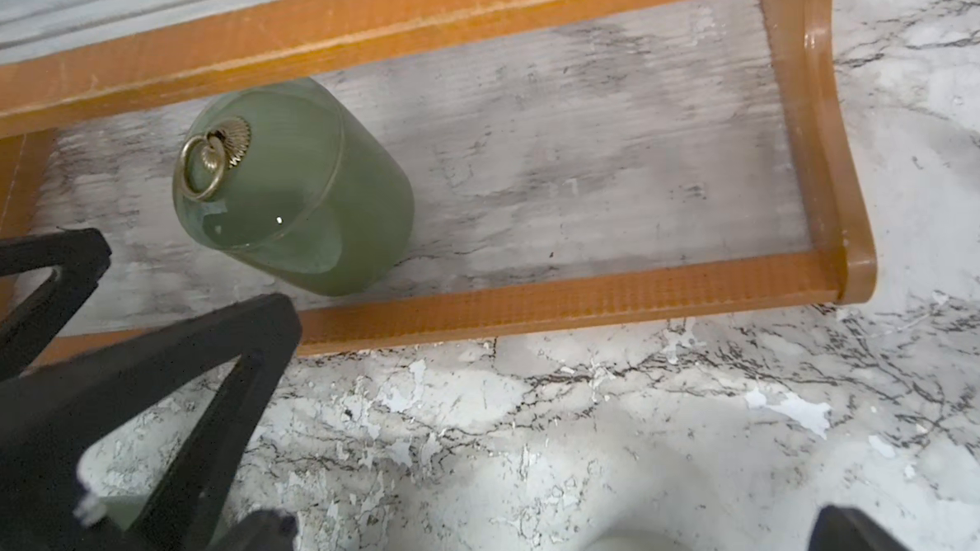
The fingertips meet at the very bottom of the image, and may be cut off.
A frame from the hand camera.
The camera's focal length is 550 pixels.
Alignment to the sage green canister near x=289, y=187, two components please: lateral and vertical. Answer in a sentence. Correction is 93 mm left and 10 mm up.
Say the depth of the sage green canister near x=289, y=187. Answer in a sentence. It's roughly 203 mm from the lens.
